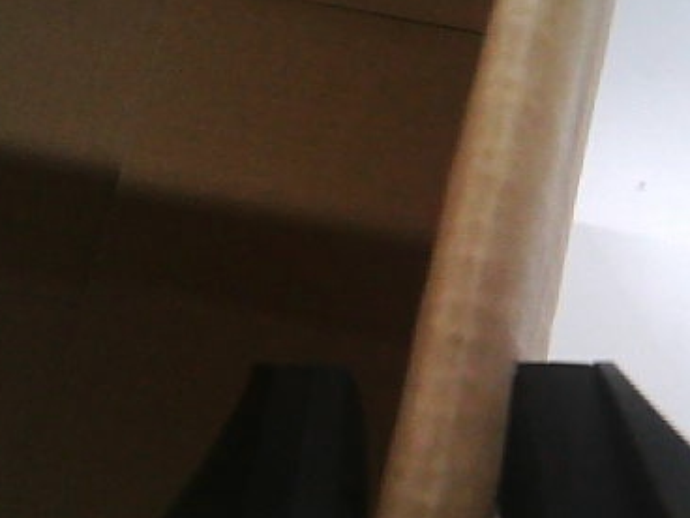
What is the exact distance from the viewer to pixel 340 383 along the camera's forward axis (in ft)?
0.37

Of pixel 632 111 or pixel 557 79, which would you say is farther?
pixel 632 111

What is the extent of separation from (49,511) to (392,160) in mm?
168

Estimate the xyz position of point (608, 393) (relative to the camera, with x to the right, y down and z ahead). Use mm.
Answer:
(29, 15, 102)

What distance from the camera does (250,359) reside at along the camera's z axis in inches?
13.44

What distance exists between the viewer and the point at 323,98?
35.2 cm

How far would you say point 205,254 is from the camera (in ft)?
1.16

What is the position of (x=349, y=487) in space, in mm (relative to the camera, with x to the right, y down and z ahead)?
(1, 23, 98)

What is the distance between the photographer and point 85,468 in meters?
0.34

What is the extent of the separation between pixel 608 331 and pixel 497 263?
33.2cm

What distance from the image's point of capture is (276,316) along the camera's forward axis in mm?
344

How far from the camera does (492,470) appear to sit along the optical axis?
0.327ft

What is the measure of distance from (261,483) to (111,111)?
11.66 inches

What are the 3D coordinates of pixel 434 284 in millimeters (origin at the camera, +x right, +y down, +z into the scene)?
(9, 3, 94)

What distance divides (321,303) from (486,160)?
25.1cm

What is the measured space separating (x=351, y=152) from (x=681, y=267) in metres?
0.17

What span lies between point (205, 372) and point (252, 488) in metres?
0.25

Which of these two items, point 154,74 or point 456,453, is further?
point 154,74

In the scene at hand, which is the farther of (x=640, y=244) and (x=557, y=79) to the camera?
(x=640, y=244)

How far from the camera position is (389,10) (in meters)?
0.34

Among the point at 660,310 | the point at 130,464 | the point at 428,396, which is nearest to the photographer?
the point at 428,396

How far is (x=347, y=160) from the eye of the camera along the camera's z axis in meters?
0.35

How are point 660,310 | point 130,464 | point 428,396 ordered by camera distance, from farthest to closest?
point 660,310, point 130,464, point 428,396
